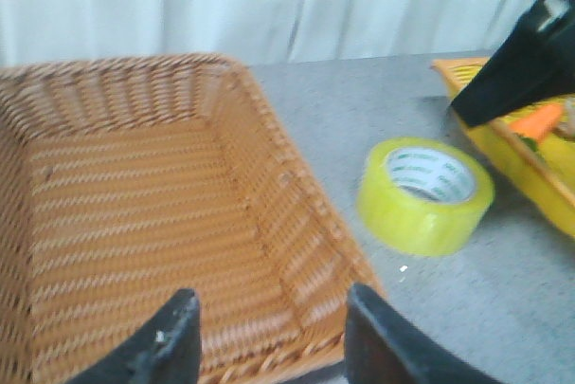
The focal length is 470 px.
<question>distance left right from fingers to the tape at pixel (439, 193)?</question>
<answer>6.6 inches to the right</answer>
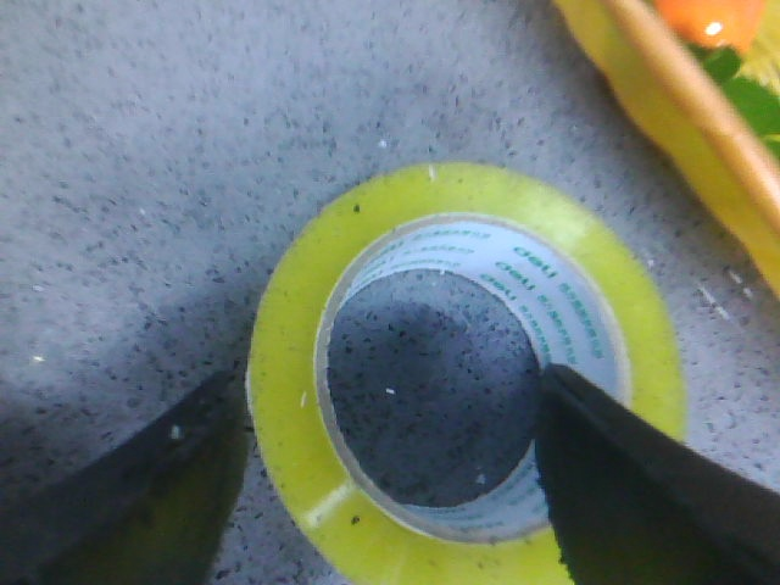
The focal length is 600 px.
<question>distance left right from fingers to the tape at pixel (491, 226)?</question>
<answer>1.1 inches to the right</answer>
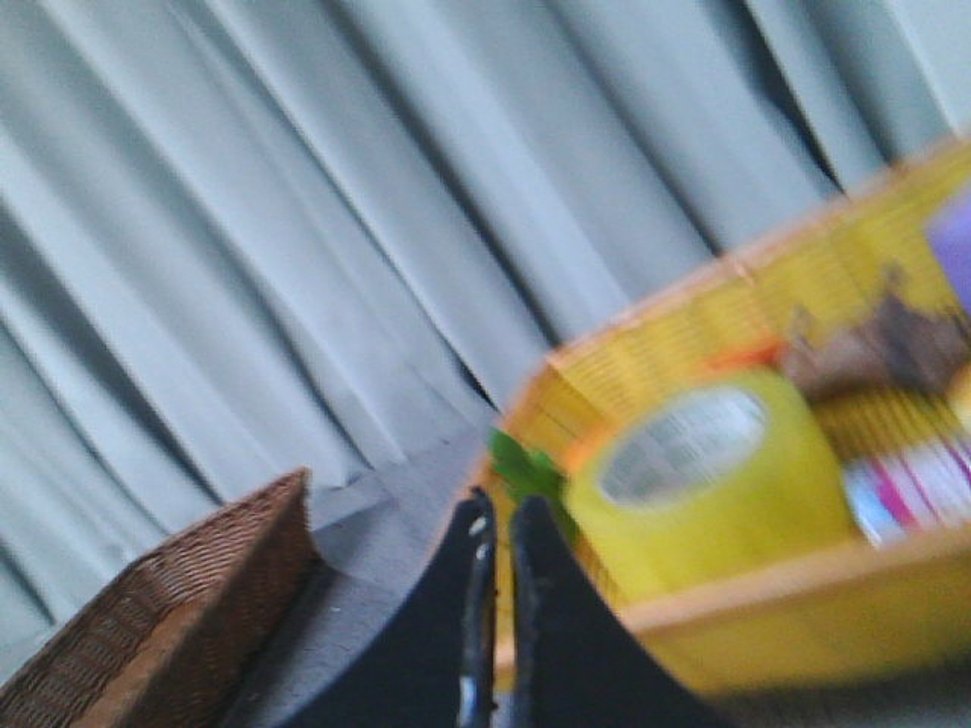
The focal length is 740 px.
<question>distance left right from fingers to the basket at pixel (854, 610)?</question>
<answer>4.0 inches to the right</answer>
